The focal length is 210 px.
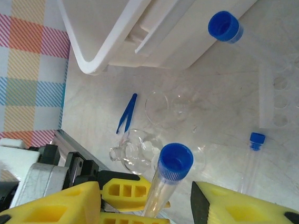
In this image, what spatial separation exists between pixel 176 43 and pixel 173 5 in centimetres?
10.2

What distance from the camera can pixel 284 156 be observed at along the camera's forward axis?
24.0cm

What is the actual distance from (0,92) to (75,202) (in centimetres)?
68.1

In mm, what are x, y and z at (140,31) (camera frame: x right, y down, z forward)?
(-8, -75, 193)

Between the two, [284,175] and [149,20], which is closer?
[149,20]

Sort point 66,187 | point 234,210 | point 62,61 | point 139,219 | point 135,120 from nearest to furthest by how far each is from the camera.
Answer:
point 234,210, point 66,187, point 139,219, point 135,120, point 62,61

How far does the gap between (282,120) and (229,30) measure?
0.143 m

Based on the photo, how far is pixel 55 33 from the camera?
66.1cm

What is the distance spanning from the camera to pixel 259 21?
26.1 centimetres

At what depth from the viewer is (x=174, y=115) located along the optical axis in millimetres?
354

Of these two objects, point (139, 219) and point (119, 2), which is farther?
point (119, 2)

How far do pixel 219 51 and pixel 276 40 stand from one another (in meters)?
0.071

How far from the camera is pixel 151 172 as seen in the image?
0.392 m

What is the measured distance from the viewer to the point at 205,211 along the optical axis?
0.072 metres

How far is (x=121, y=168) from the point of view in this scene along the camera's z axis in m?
0.457

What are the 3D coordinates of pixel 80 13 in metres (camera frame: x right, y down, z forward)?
(-0.094, -0.134, 0.279)

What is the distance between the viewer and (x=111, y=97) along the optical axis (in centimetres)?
48.9

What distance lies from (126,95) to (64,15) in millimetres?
214

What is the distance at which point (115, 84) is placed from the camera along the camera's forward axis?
0.479m

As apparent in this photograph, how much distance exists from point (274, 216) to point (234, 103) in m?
0.237

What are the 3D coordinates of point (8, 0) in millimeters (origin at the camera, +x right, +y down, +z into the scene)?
(-389, -308, 556)

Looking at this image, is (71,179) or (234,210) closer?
(234,210)

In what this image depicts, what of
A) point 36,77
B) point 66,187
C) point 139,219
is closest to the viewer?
point 66,187
